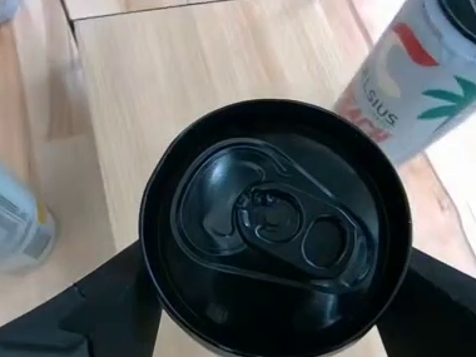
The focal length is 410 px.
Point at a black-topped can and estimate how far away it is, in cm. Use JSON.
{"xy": [277, 226], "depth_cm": 7.7}
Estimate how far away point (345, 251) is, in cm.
7.6
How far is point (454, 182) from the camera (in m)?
0.348
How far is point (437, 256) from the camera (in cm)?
32.5
